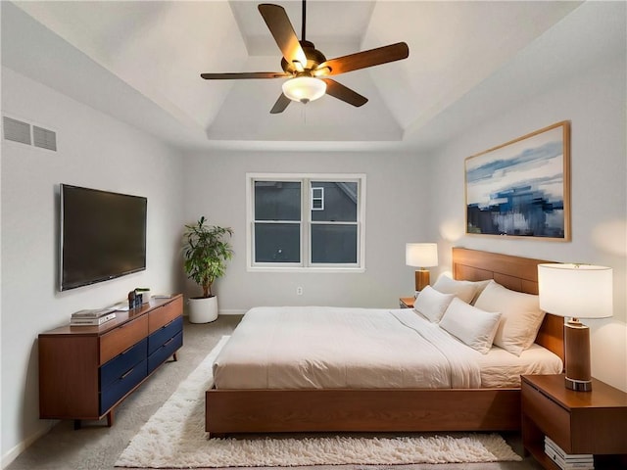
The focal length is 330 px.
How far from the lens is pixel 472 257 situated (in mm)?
3516

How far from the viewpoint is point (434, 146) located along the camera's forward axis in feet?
15.0

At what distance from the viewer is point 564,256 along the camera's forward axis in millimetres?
2385

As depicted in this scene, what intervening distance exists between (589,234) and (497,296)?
788 millimetres

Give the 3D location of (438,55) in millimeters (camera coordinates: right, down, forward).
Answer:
(1061, -1528, 2779)

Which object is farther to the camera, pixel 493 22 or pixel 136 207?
pixel 136 207

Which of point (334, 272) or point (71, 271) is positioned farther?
point (334, 272)

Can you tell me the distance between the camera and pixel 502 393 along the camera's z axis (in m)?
2.15

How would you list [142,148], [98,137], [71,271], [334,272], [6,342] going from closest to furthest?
[6,342] < [71,271] < [98,137] < [142,148] < [334,272]

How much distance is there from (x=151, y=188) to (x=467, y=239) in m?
3.78

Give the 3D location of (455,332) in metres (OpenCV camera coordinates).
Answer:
(1.12, 0.77, 2.58)

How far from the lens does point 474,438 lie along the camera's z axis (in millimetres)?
2170

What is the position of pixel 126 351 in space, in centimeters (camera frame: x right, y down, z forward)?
(-144, 90, 253)

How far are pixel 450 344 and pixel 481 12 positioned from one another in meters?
2.33

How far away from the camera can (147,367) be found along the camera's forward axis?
2834 mm

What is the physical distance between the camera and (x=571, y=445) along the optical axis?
1665 mm

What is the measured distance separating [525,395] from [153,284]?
3.88 meters

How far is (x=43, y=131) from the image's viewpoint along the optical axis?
236 centimetres

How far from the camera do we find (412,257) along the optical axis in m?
4.05

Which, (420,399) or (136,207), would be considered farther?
(136,207)

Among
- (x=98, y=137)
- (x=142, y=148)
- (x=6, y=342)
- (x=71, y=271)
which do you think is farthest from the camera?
(x=142, y=148)

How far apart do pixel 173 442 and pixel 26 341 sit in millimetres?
1186

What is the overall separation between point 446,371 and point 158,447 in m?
1.93
